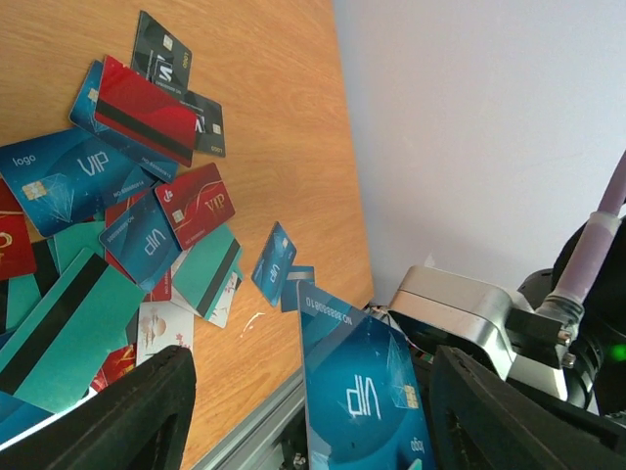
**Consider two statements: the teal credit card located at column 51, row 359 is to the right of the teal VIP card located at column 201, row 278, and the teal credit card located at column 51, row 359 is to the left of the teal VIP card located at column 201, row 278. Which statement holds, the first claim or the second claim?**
the second claim

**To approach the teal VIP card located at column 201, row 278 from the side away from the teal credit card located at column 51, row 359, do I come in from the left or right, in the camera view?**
right

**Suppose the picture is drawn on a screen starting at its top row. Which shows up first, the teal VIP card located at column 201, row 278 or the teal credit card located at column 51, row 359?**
the teal VIP card

